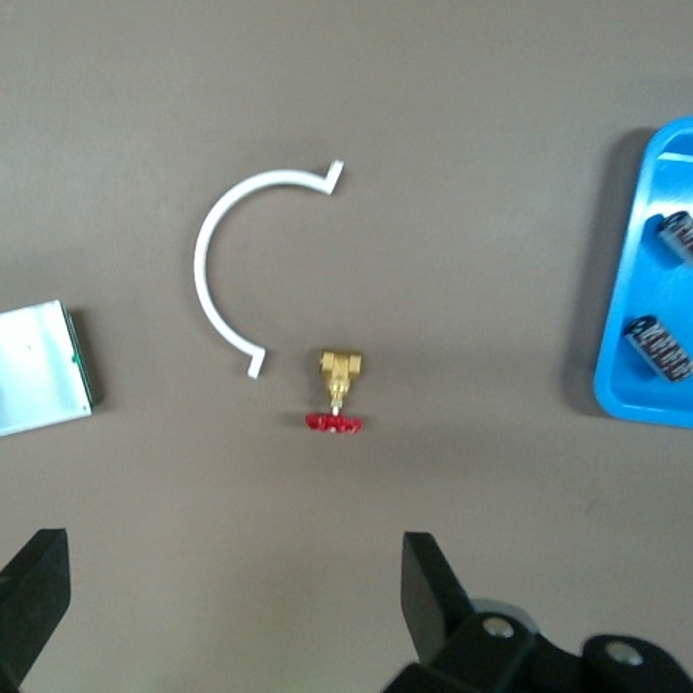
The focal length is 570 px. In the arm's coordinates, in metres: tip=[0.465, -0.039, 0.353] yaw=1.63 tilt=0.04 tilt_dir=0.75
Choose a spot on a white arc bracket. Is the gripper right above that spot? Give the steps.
White arc bracket: at (284, 177)
Going straight down, the gripper lands at: (249, 373)
Offset right in the image ≈ 0.034 m
Offset up in the image ≈ 0.166 m
Image right, in the arm's axes = (cos(yaw), sin(yaw)) = (cos(1.63), sin(1.63)) = (-0.059, 0.998)
Image up, in the arm's axes = (-sin(yaw), cos(yaw)) = (-0.998, -0.059)
Move = offset right * image right + offset up * image up = 0.034 * (-0.059, 0.998) + 0.166 * (-0.998, -0.059) = (-0.168, 0.024) m
Target = tip + move = (0.465, -0.039) + (-0.168, 0.024) = (0.297, -0.015) m
Length of the move = sqrt((-0.168)^2 + 0.024^2) = 0.170 m
Lined up (within 0.02 m)? 0.170 >= 0.02, so no
